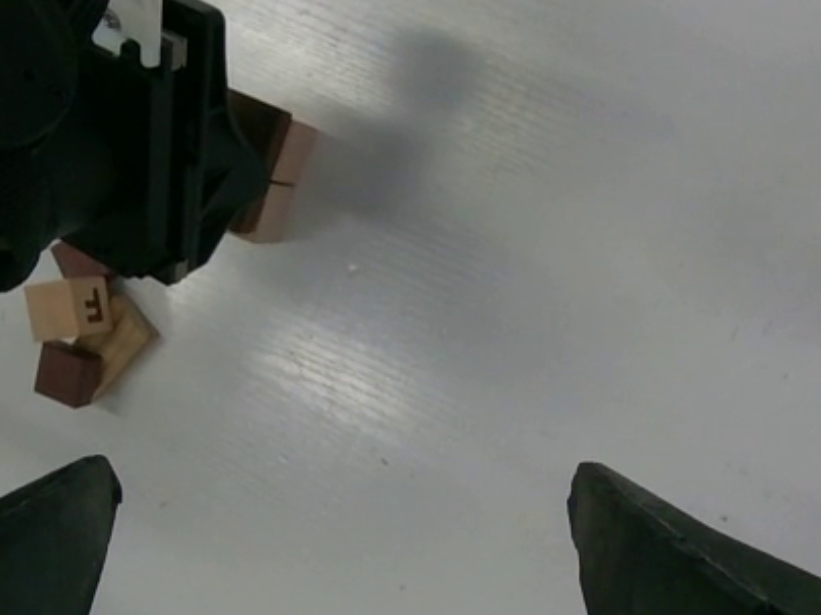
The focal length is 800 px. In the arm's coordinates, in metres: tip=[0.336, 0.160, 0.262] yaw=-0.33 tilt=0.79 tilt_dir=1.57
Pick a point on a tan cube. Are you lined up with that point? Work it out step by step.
Tan cube: at (64, 309)
Spot straight below the gripper: (525, 349)
Error right in the picture ~ -0.229 m
Error up in the picture ~ 0.018 m
Picture right, in the arm's axes = (cos(yaw), sin(yaw)) = (cos(-0.33), sin(-0.33)) = (0.946, -0.324)
Picture up, in the arm's axes = (-sin(yaw), cos(yaw)) = (0.324, 0.946)
Move = error right * picture right + error up * picture up = -0.229 * (0.946, -0.324) + 0.018 * (0.324, 0.946) = (-0.211, 0.091) m
Target = tip + move = (0.336, 0.160) + (-0.211, 0.091) = (0.125, 0.251) m
Distance to move = sqrt((-0.211)**2 + 0.091**2) = 0.230 m
Lined up (within 0.02 m)? 0.230 >= 0.02, so no
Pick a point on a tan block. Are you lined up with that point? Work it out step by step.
Tan block: at (133, 331)
Spot straight below the gripper: (525, 349)
Error right in the picture ~ -0.210 m
Error up in the picture ~ 0.004 m
Picture right, in the arm's axes = (cos(yaw), sin(yaw)) = (cos(-0.33), sin(-0.33)) = (0.946, -0.324)
Picture up, in the arm's axes = (-sin(yaw), cos(yaw)) = (0.324, 0.946)
Move = error right * picture right + error up * picture up = -0.210 * (0.946, -0.324) + 0.004 * (0.324, 0.946) = (-0.197, 0.072) m
Target = tip + move = (0.336, 0.160) + (-0.197, 0.072) = (0.139, 0.232) m
Distance to move = sqrt((-0.197)**2 + 0.072**2) = 0.210 m
Lined up (within 0.02 m)? 0.210 >= 0.02, so no
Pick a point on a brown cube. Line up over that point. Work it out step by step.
Brown cube: at (70, 372)
Spot straight below the gripper: (525, 349)
Error right in the picture ~ -0.241 m
Error up in the picture ~ -0.018 m
Picture right, in the arm's axes = (cos(yaw), sin(yaw)) = (cos(-0.33), sin(-0.33)) = (0.946, -0.324)
Picture up, in the arm's axes = (-sin(yaw), cos(yaw)) = (0.324, 0.946)
Move = error right * picture right + error up * picture up = -0.241 * (0.946, -0.324) + (-0.018) * (0.324, 0.946) = (-0.234, 0.061) m
Target = tip + move = (0.336, 0.160) + (-0.234, 0.061) = (0.102, 0.221) m
Distance to move = sqrt((-0.234)**2 + 0.061**2) = 0.242 m
Lined up before the move (within 0.02 m)? 0.242 >= 0.02, so no
